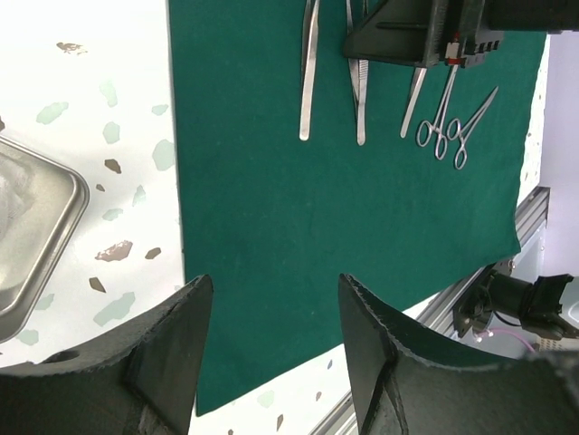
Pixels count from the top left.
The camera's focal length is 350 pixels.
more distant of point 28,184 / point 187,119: Point 187,119.
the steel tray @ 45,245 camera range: 185 millimeters.
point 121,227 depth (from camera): 208 millimeters.
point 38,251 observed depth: 183 millimeters.
